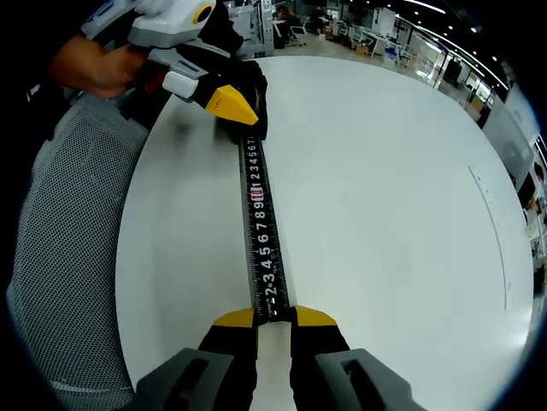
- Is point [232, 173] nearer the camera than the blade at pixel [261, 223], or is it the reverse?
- The blade at pixel [261, 223]
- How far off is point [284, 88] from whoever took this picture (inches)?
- Roughly 10 in
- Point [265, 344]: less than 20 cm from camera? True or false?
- True
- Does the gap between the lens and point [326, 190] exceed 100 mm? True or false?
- True
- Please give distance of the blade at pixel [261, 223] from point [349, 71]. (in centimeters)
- Roughly 40 cm
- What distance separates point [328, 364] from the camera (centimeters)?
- Roughly 5 cm
